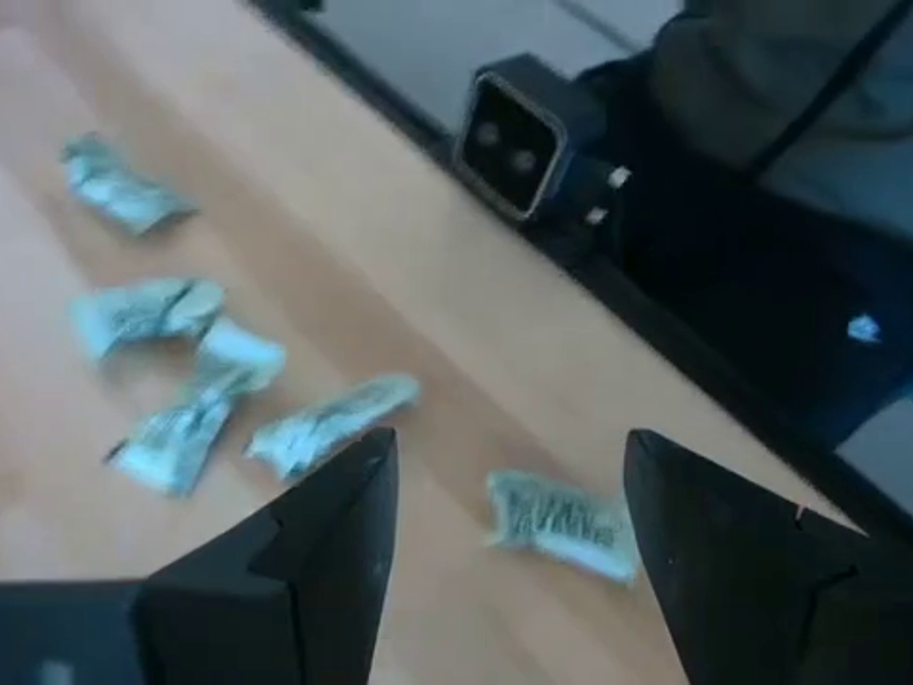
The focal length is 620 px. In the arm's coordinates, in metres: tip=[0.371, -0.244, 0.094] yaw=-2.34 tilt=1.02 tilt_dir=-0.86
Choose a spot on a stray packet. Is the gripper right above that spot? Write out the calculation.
Stray packet: pixel (556, 522)
Where the gripper would land: (449, 594)
Error right in the picture ≈ 0.027 m
Error up in the picture ≈ 0.017 m
Picture right, in the arm's axes = (cos(yaw), sin(yaw)) = (cos(-2.34), sin(-2.34)) = (-0.696, -0.718)
Picture up, in the arm's axes = (-sin(yaw), cos(yaw)) = (0.718, -0.696)
Move = error right × picture right + error up × picture up = 0.027 × (-0.696, -0.718) + 0.017 × (0.718, -0.696) = (-0.007, -0.031) m
Target = tip + move = (0.371, -0.244) + (-0.007, -0.031) = (0.364, -0.275) m
Distance to move = √((-0.007)² + (-0.031)²) = 0.032 m
Lined up (within 0.02 m)? 0.032 ≥ 0.02, so no
